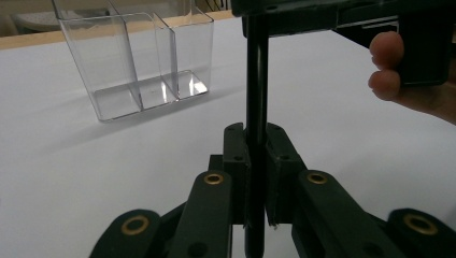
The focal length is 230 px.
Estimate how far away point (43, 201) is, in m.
0.173
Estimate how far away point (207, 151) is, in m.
0.222
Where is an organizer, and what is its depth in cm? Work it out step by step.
Pixel: (140, 40)
Edge pixels: (74, 60), (210, 60)
Size in pixels = 210 - 74 = 136 px
Actual size ≈ 12.6 cm
Depth = focal length * actual size / size in pixels = 230 * 12.6 / 136 = 21.3 cm
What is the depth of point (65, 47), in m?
0.331
